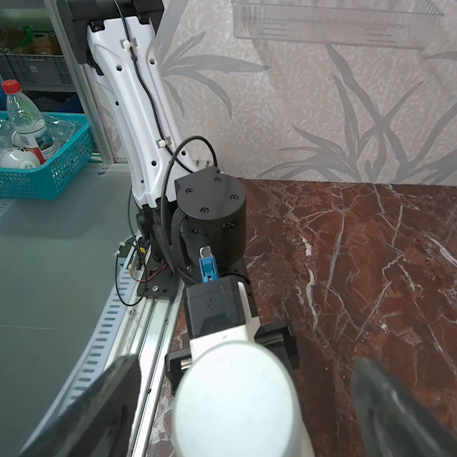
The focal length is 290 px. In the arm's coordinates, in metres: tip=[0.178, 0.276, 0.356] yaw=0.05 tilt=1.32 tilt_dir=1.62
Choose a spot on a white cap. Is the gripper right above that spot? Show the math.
White cap: at (238, 413)
Where the gripper would land: (246, 368)
Gap right in the image: about -0.003 m
Gap up in the image: about -0.012 m
Image right, in the arm's axes = (cos(yaw), sin(yaw)) = (cos(0.05), sin(0.05)) = (0.999, 0.050)
Image up, in the arm's axes = (-sin(yaw), cos(yaw)) = (-0.050, 0.999)
Move = gap right * image right + gap up * image up = -0.003 * (0.999, 0.050) + (-0.012) * (-0.050, 0.999) = (-0.002, -0.012) m
Goal = tip + move = (0.178, 0.276) + (-0.002, -0.012) = (0.176, 0.264) m
Length of the move = sqrt((-0.002)^2 + (-0.012)^2) = 0.012 m
Lined up (within 0.02 m)? 0.012 < 0.02, so yes
